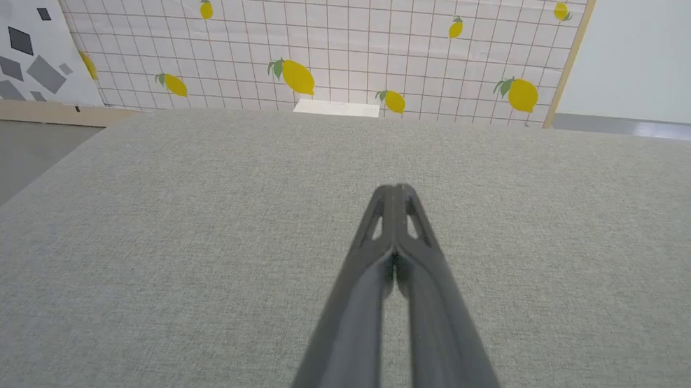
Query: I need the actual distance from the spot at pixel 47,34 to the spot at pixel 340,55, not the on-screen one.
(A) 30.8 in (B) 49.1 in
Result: (A)
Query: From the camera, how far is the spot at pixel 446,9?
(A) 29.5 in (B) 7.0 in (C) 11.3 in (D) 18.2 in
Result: (A)
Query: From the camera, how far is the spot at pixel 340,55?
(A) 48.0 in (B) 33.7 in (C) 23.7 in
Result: (B)
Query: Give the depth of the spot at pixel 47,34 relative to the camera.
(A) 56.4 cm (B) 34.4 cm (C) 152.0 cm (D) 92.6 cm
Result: (D)
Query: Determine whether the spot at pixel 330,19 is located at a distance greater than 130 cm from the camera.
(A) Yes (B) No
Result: (B)
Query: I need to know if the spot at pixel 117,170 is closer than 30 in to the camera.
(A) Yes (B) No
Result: (A)
